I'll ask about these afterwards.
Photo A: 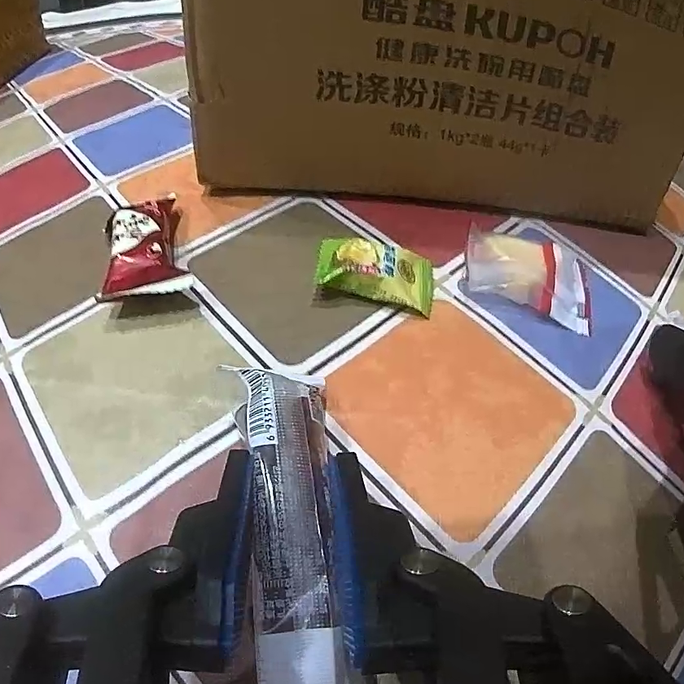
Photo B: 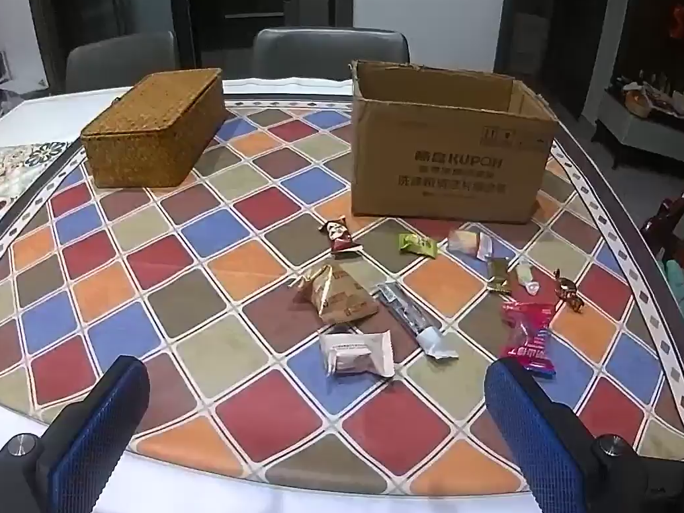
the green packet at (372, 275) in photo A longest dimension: 1.8 inches
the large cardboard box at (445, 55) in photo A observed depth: 6.3 inches
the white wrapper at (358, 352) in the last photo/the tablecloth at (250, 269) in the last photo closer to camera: the white wrapper
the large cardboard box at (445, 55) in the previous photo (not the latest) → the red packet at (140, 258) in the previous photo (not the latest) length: 5.3 inches
